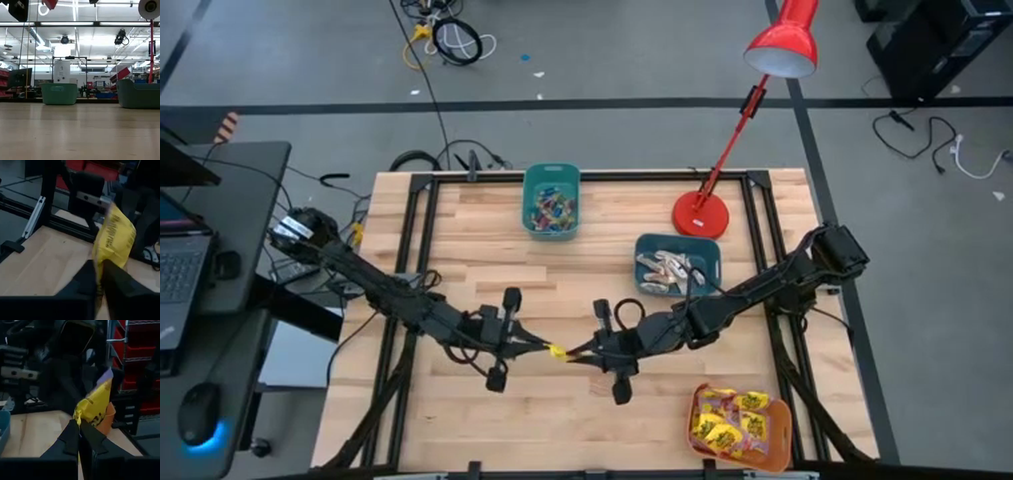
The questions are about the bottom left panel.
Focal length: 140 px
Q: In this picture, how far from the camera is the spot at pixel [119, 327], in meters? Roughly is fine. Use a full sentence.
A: From where the picture was taken, the spot at pixel [119, 327] is about 1.59 m away.
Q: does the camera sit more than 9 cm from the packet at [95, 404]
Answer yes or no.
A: yes
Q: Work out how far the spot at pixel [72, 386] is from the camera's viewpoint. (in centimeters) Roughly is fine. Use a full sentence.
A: Relative to the camera, the spot at pixel [72, 386] sits at a depth of 16 cm.
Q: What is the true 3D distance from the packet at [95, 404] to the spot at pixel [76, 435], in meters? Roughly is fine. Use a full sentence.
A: The packet at [95, 404] and the spot at pixel [76, 435] sit about 0.04 m from each other.
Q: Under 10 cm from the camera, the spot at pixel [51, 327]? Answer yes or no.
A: no
